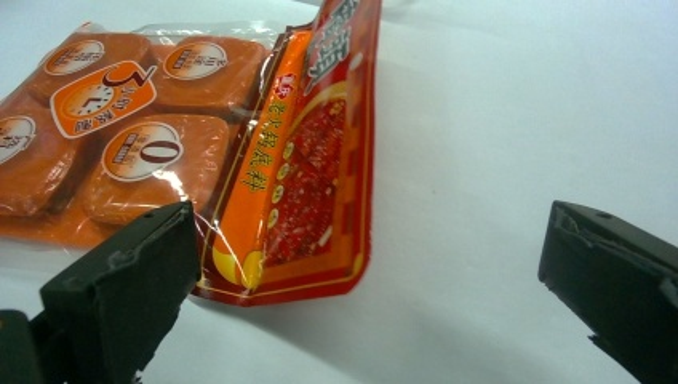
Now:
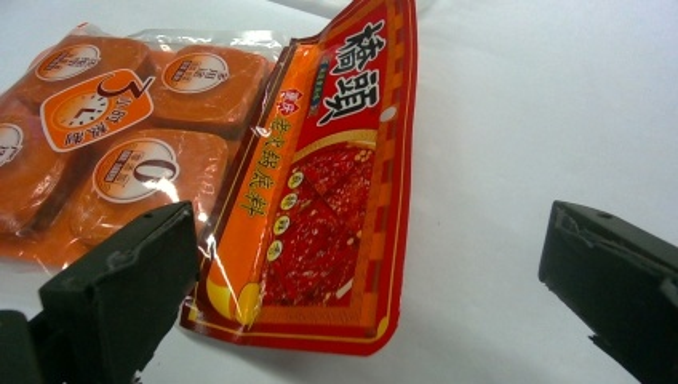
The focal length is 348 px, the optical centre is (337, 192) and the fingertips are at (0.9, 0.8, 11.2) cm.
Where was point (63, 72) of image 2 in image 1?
[70, 67]
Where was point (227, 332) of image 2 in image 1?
[234, 295]
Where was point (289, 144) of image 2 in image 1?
[285, 124]
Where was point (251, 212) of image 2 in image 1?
[253, 187]
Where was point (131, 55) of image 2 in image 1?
[134, 48]
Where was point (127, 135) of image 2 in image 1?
[133, 120]
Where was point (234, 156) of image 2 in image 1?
[234, 137]
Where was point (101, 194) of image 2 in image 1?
[111, 175]
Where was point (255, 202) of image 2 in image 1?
[256, 179]
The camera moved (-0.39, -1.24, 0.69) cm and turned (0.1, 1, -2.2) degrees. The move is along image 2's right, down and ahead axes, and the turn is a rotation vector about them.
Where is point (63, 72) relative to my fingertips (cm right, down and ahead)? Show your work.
In image 1: (70, 67)
Lens distortion: small, but there's too little parallax to triangulate reliably
Depth by eye ~ 19.5 cm
Right of the camera ~ -15.5 cm
Down from the camera ~ -6.8 cm
From the fingertips = (right, down, depth) - fingertips = (-15.5, -6.8, 19.5) - (0.9, 0.8, 11.2) = (-16.4, -7.6, 8.3) cm
Would closing now pinch that exact spot? no
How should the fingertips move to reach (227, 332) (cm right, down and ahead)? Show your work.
In image 1: (234, 295)
Lens distortion: small
With the camera's turn undone = (234, 295) rotated by (-0.1, -1, 2.2) degrees = (223, 292)
Shift in y = 292 - 332 = -40 px
Pixels from centre = 292 - 192 = 100 px
Depth = (focal length * move down - pixels from centre * move ahead) / shift = (348 * (-1.24) - 100 * 0.69) / (-40) = (-431.52 - 69) / (-40) = -500.52 / (-40) = 12.5 cm
Right of the camera = (x - centre x) * depth / focal length = (227 - 337) * 12.5 / 348 = -4.0 cm
Down from the camera = (y - centre y) * depth / focal length = (332 - 192) * 12.5 / 348 = 5.0 cm
From the fingertips = (right, down, depth) - fingertips = (-4.0, 5.0, 12.5) - (0.9, 0.8, 11.2) = (-4.9, 4.2, 1.3) cm
Would closing now pinch that exact spot? no
